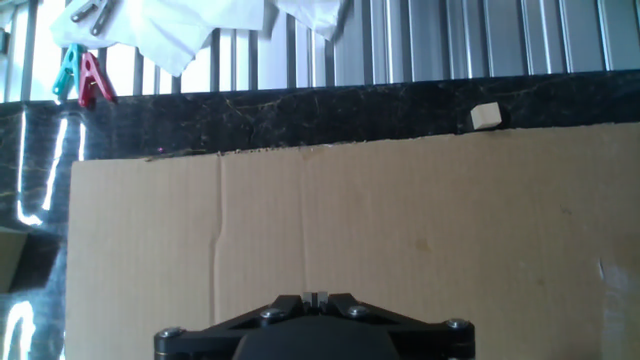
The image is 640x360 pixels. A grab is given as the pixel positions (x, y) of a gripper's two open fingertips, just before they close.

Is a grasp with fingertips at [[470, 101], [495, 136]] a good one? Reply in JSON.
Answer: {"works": true}

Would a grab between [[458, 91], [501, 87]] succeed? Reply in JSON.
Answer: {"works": false, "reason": "misses"}

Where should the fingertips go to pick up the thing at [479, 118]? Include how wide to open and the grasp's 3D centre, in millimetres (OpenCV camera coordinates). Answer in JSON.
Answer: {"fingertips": [[462, 120], [506, 116]], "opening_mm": 42, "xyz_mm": [159, -57, 445]}

